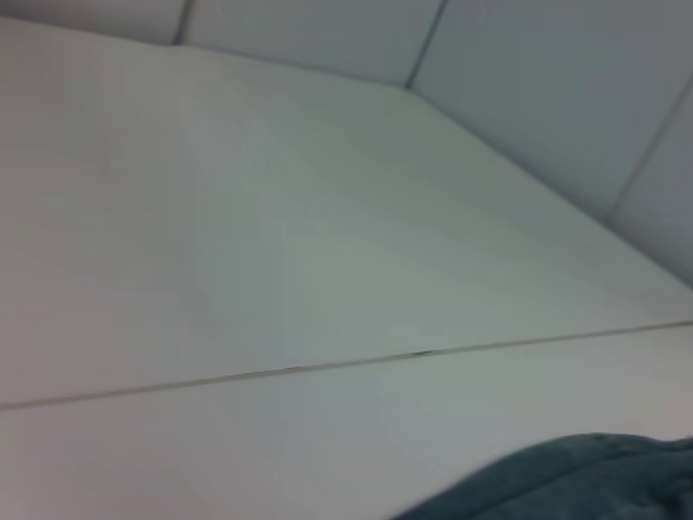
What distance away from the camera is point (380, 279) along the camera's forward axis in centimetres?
60.1

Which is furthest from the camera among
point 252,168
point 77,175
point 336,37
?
point 336,37

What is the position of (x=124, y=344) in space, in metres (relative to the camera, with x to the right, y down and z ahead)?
(-0.120, 0.046, 0.416)

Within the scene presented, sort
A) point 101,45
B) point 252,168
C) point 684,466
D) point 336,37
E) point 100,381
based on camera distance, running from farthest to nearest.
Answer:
point 336,37
point 101,45
point 252,168
point 684,466
point 100,381

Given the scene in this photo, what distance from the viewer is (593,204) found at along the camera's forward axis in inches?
38.95

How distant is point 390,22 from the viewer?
1109mm

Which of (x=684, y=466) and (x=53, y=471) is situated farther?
(x=684, y=466)

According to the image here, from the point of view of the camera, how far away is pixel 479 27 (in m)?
1.102

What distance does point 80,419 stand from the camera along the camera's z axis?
35.8 cm

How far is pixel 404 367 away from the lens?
50.3 centimetres

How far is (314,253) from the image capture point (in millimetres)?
596

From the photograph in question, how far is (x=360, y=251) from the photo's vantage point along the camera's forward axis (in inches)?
24.83

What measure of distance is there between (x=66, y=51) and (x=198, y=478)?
57.1 centimetres

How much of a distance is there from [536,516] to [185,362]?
20.3 centimetres

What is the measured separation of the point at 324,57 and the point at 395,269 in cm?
54.7

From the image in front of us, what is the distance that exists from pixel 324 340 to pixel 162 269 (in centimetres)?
11.4

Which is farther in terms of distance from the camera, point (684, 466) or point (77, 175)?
point (77, 175)

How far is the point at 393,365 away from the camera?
49.9 cm

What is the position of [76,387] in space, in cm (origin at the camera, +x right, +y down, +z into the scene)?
(-13.1, 6.2, 37.5)

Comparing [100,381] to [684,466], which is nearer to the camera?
[100,381]

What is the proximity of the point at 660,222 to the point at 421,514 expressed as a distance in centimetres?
65.4

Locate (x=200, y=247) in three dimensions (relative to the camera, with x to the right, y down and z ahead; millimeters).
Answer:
(-102, -8, 538)

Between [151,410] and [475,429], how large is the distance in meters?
0.200
